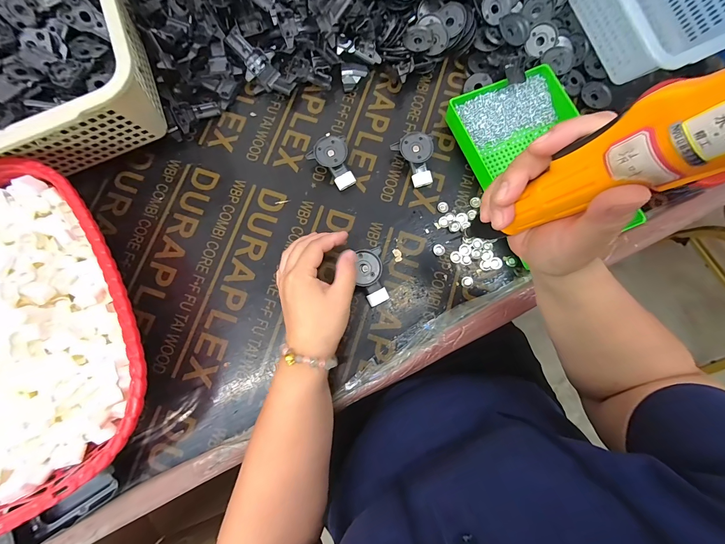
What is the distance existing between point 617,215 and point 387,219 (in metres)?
0.27

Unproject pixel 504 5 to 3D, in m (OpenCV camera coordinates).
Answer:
(0.197, -0.370, 0.425)

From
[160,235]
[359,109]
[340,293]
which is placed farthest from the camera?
[359,109]

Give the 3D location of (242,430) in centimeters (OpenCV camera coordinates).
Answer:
(-14.1, 18.6, 35.9)

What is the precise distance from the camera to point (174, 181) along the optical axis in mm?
421

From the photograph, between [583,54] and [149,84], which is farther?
[583,54]

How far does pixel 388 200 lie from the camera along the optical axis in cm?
42.0

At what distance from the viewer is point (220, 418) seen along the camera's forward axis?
362 millimetres

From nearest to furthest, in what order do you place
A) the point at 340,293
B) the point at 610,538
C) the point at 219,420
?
the point at 610,538 → the point at 340,293 → the point at 219,420

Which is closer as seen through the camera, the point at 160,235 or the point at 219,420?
the point at 219,420

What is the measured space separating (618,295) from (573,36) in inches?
16.25

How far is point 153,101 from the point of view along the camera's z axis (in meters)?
0.40

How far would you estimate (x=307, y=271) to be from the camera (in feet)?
1.03

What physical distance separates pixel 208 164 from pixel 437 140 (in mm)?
325

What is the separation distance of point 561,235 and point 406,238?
215 mm

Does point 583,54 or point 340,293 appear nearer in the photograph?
point 340,293

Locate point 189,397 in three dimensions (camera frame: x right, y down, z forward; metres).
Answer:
(-0.207, 0.149, 0.365)

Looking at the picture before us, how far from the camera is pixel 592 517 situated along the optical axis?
7.05 inches

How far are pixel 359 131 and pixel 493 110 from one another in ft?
0.60

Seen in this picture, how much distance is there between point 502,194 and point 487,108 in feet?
0.88

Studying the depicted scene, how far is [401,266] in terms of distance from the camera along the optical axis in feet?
1.31

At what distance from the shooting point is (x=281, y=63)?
454 mm

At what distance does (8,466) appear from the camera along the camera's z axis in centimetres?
28.1
